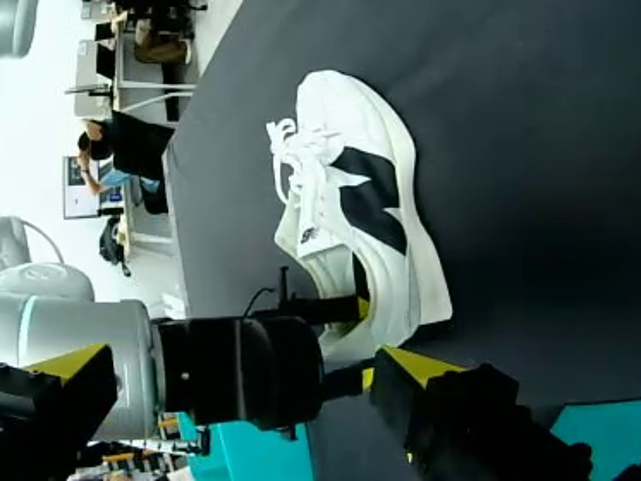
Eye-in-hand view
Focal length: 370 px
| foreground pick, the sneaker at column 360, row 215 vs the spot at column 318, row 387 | The spot at column 318, row 387 |
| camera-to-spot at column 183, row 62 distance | 314.5 centimetres |
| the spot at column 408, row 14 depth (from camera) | 29.7 centimetres |
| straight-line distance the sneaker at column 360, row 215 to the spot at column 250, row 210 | 36.5 centimetres |
